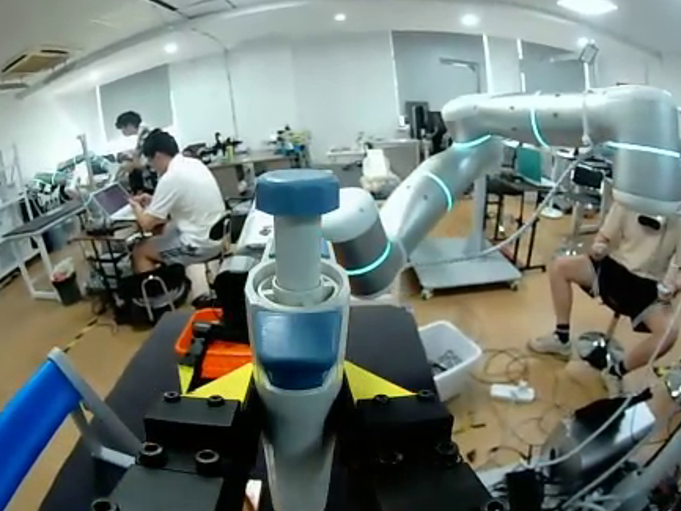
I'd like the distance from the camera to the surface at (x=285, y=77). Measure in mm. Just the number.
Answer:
4633
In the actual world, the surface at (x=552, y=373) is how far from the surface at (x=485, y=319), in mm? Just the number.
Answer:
605
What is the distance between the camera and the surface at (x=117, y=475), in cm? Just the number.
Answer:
38.6
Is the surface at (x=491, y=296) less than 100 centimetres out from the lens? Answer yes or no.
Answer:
no
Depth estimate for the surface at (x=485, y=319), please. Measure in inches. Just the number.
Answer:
77.5
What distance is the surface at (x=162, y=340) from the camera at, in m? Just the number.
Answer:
0.752
